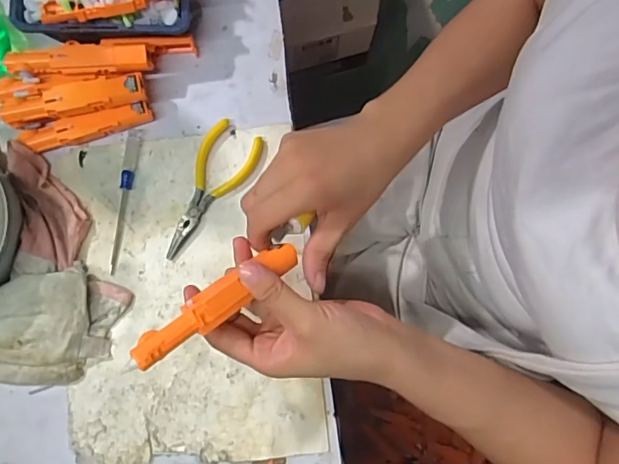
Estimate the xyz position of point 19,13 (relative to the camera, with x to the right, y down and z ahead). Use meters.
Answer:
(-0.233, -0.175, 0.375)

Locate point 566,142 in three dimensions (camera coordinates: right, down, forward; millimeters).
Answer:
(134, -47, 260)

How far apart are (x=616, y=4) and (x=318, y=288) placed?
22.1cm

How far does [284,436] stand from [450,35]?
34.2 cm

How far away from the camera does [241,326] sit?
1.074 feet

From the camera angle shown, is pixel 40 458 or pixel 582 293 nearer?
pixel 582 293

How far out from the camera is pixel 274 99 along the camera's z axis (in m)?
0.435

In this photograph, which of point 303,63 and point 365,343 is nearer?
point 365,343

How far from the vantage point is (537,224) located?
27.6 cm

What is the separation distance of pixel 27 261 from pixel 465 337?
1.240 ft

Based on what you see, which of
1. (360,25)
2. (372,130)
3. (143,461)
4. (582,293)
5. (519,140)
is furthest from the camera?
(360,25)

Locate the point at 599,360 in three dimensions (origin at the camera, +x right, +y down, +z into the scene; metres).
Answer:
(0.145, 0.065, 0.252)

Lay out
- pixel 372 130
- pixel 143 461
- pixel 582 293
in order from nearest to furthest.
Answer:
pixel 582 293, pixel 372 130, pixel 143 461

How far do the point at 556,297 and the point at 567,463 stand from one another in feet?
0.464

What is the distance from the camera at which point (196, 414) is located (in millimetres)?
393

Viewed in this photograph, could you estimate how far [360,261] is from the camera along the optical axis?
0.537 m

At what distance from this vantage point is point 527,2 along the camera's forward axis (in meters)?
0.366

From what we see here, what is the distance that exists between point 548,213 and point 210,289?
0.203m

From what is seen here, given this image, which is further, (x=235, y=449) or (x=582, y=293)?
(x=235, y=449)

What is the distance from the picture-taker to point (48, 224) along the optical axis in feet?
1.316

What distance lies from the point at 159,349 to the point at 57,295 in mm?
159

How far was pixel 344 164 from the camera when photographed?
1.046ft

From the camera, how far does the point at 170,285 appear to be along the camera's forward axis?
1.343ft
